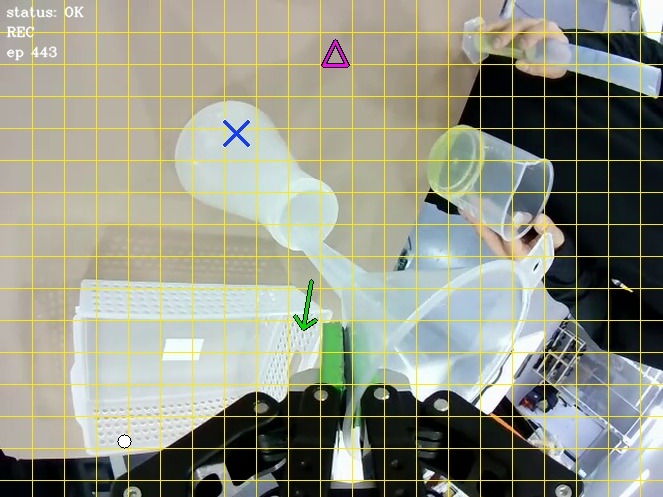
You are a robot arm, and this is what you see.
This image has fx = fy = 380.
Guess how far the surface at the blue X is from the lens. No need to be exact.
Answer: 292 mm
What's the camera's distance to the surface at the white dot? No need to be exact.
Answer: 368 mm
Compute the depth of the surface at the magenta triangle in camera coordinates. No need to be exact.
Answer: 362 mm
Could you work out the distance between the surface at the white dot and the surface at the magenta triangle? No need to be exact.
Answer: 512 mm
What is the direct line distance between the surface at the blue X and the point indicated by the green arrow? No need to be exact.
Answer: 276 mm
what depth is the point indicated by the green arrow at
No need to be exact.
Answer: 481 mm
